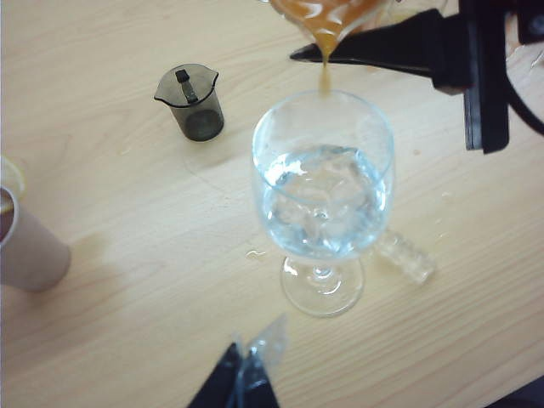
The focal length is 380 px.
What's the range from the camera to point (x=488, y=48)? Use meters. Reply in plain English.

Roughly 0.152 m.

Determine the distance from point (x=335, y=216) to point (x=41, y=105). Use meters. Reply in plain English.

0.460 m

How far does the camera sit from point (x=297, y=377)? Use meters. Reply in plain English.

Around 0.317 m.

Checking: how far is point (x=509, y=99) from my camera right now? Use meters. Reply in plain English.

Point (x=509, y=99) sits about 0.158 m away.

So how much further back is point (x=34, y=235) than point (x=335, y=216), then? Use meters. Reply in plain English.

by 0.136 m

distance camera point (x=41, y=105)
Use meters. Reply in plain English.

0.488 m.

